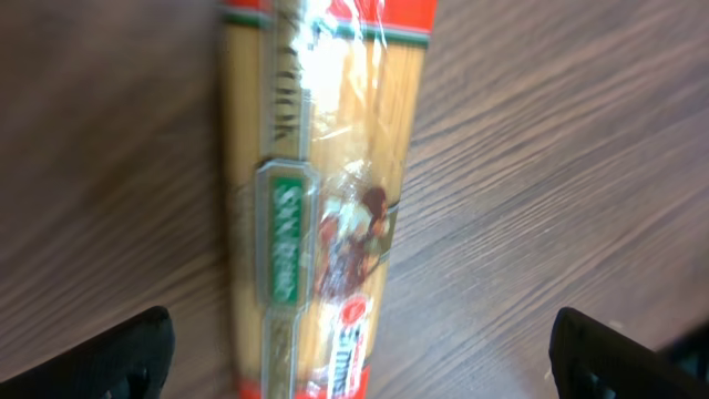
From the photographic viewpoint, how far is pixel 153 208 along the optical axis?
0.583 feet

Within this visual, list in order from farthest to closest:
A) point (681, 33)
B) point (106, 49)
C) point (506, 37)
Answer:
point (681, 33)
point (506, 37)
point (106, 49)

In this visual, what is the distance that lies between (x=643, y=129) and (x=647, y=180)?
0.045m

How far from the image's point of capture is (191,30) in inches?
5.88

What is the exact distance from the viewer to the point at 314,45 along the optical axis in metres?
0.117

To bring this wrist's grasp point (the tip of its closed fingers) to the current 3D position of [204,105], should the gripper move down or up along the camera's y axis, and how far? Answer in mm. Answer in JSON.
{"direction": "up", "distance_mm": 77}

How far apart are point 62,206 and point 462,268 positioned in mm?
232

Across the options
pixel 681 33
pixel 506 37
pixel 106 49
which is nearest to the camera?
pixel 106 49

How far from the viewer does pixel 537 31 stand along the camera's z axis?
189 mm

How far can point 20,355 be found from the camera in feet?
0.635

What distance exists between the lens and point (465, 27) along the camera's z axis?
0.583 ft

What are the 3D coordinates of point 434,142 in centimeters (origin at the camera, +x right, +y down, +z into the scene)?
(4.4, -3.3, 20.2)

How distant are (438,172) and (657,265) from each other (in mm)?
248

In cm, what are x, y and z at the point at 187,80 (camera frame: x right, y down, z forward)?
(-7.4, -5.3, 15.7)

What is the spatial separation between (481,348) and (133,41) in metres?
0.310

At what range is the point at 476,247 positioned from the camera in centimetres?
24.5

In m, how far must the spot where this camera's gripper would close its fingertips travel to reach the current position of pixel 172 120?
0.127

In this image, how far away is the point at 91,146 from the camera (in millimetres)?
159

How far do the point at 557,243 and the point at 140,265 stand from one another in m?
0.274

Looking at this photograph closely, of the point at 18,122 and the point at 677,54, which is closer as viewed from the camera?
the point at 18,122

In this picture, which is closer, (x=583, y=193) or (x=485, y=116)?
(x=485, y=116)

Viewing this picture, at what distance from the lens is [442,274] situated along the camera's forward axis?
0.248 m

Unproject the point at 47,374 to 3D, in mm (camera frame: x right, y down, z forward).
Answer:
(-55, 31, 63)

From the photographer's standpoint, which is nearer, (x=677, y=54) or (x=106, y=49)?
(x=106, y=49)

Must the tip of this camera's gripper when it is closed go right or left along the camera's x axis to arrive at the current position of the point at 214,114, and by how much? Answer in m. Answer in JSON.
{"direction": "left", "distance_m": 0.065}

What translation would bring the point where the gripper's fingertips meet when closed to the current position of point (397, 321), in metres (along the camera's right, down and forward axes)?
(0.030, 0.053, 0.162)

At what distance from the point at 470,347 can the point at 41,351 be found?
11.23 inches
